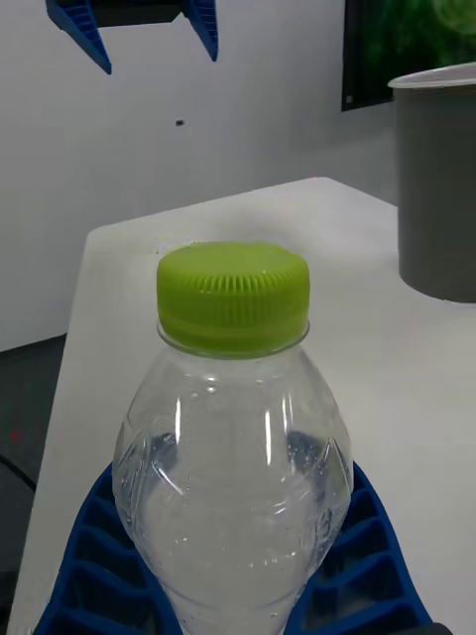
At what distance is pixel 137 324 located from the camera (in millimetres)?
523

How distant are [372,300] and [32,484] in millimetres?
448

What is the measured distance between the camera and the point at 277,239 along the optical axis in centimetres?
69.4

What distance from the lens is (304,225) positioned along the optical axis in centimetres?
72.7

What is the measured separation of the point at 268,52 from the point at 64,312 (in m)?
1.440

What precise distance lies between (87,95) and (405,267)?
145.2cm

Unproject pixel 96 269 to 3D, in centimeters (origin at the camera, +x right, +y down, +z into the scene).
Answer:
(-24.9, -9.3, 70.7)

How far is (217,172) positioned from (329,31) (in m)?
0.723

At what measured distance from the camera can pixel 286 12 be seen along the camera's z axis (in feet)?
4.949

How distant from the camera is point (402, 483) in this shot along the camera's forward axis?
28.1cm

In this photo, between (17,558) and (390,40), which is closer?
(17,558)

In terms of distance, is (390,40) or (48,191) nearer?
(390,40)

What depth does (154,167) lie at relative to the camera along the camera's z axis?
1.657m

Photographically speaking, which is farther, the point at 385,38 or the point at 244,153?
the point at 244,153

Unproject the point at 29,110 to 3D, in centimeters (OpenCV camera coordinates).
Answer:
(-75.2, -77.2, 141.6)

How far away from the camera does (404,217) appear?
1.529 feet

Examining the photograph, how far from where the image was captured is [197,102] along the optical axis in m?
1.583

